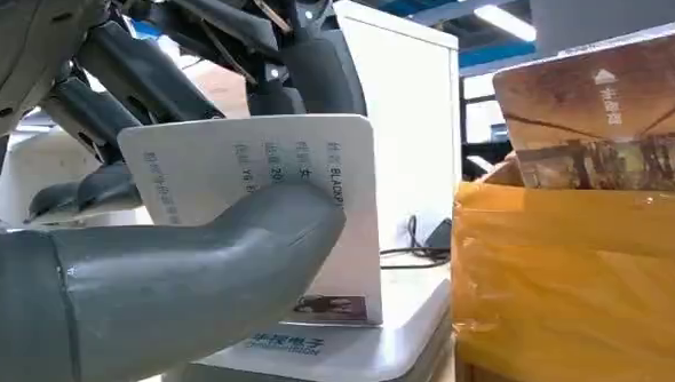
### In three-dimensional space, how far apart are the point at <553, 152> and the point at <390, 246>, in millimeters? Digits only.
334

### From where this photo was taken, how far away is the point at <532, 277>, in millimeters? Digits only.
140

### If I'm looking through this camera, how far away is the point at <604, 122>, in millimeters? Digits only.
125

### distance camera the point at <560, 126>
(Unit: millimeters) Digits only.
132

